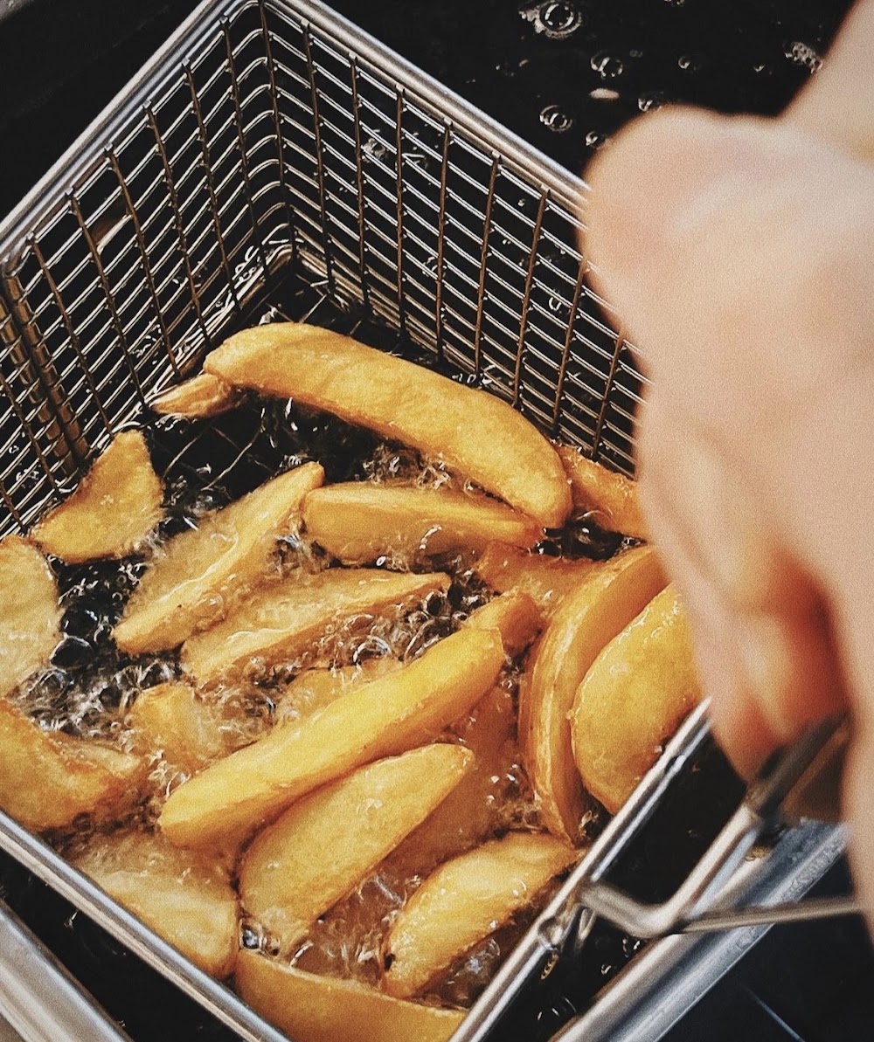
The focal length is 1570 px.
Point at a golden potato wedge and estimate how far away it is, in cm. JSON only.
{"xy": [404, 410], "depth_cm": 40.7}
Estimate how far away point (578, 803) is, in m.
0.37
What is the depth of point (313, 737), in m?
0.35
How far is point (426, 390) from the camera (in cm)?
40.8
